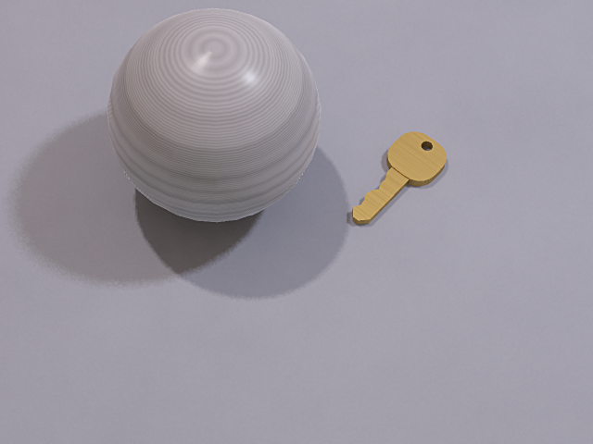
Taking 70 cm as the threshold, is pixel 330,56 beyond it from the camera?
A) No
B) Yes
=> A
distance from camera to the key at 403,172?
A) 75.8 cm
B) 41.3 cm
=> B
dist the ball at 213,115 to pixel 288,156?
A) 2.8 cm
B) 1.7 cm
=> A
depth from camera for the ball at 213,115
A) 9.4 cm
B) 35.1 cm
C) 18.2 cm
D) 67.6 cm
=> B
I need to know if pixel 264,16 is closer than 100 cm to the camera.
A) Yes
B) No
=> A
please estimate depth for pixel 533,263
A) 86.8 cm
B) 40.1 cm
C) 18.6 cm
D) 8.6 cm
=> B
